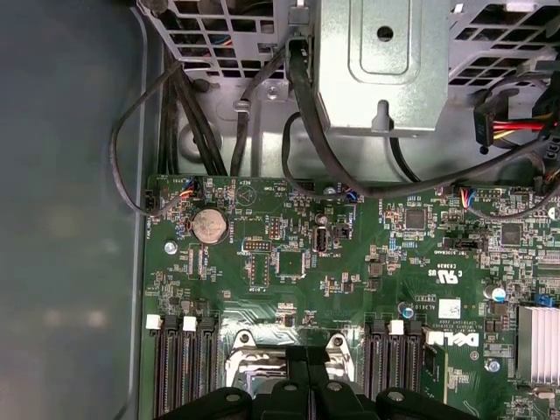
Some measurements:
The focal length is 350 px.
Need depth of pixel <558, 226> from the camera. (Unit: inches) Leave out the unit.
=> 8.2
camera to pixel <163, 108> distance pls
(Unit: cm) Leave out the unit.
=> 22.3
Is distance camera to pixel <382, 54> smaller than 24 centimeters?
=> Yes.
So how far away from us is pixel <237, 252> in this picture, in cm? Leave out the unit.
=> 20.8
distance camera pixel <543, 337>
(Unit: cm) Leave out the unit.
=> 19.5
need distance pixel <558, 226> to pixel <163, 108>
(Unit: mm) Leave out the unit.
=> 256
